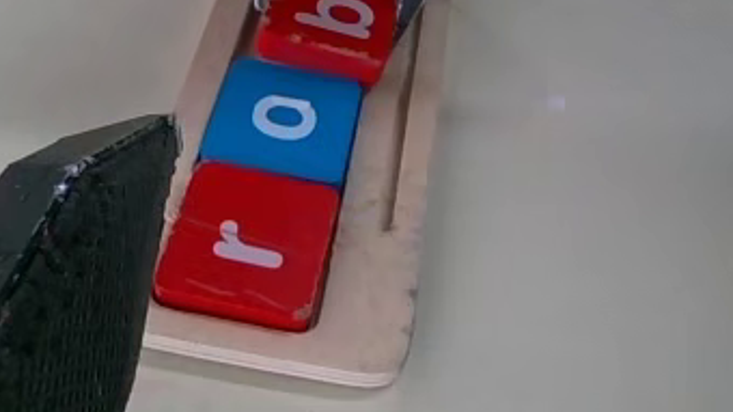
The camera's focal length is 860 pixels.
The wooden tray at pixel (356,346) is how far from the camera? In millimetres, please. Roughly 165 mm.
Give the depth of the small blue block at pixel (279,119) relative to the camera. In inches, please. 7.6 in.
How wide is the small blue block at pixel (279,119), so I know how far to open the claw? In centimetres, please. Maybe 3.1 cm.
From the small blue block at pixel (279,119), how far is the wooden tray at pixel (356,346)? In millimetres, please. approx 54 mm
